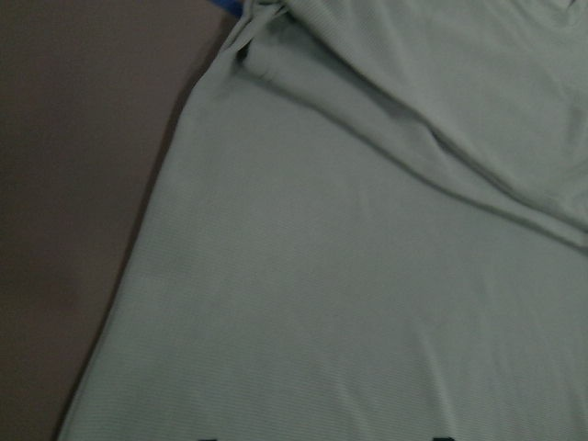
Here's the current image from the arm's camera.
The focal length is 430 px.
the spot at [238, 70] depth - 26.4 cm
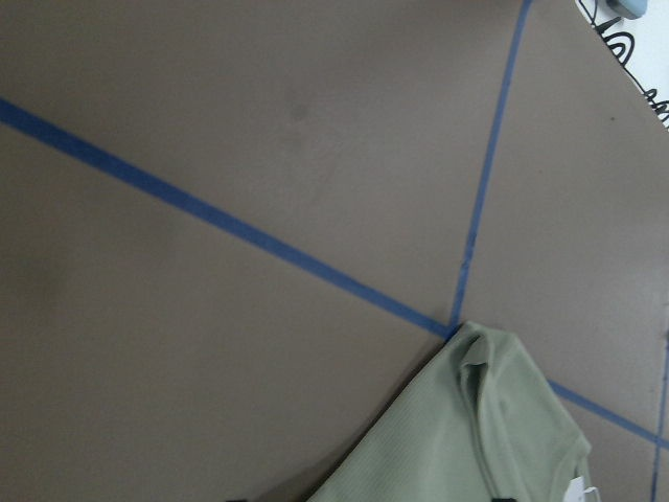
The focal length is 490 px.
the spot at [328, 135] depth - 31.0 cm
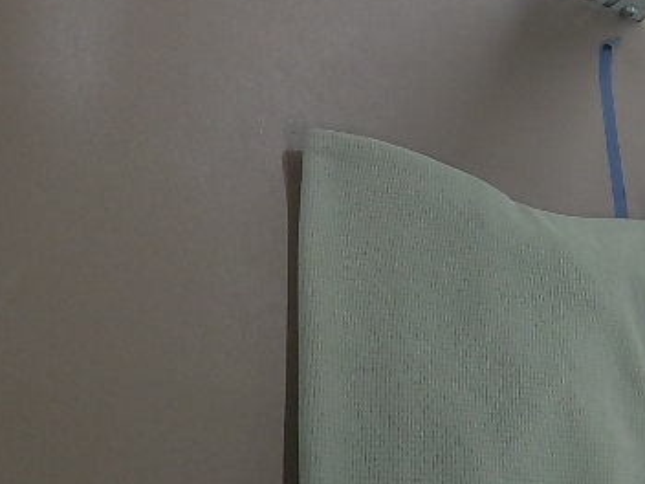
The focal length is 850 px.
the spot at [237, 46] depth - 40.1 cm
